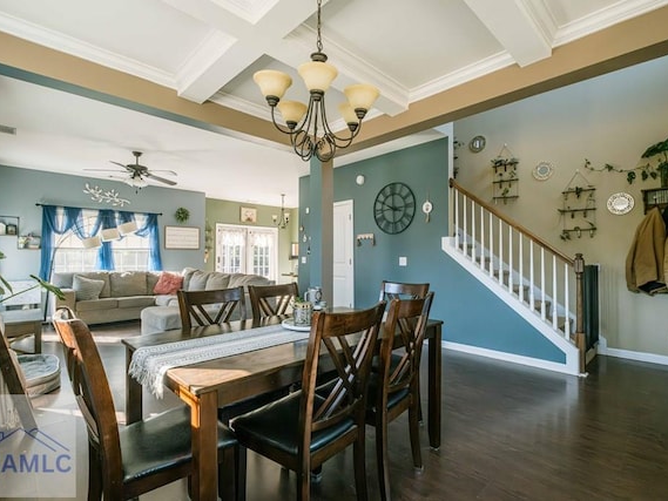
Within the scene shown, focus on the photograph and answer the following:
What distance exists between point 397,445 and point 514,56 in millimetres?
2752

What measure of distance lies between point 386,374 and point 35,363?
11.7 feet

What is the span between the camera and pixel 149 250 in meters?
7.58

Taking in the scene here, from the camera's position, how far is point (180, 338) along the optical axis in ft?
6.32

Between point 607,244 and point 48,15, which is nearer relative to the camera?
point 48,15

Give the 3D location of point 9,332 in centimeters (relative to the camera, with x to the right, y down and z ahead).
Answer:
(-314, 80, 352)

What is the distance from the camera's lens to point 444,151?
4556 millimetres

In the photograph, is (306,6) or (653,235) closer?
(306,6)

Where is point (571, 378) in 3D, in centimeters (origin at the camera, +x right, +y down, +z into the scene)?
(230, 124, 334)

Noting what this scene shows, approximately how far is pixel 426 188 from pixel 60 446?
4404 mm

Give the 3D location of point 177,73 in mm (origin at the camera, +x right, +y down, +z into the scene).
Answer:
(-1276, -1454, 2929)

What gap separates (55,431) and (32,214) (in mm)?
5357

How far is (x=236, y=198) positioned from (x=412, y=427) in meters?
8.42

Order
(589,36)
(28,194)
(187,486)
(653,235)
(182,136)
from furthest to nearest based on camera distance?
(28,194) > (182,136) > (653,235) > (589,36) > (187,486)

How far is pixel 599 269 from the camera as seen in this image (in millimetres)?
4211

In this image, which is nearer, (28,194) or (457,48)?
(457,48)

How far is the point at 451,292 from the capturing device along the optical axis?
4.45 m

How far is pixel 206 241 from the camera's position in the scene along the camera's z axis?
9026mm

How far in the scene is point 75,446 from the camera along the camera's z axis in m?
2.28

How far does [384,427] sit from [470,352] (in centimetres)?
297

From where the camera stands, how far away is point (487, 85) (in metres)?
2.76

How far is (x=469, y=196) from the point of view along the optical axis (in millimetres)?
4314

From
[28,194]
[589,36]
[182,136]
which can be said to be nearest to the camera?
[589,36]
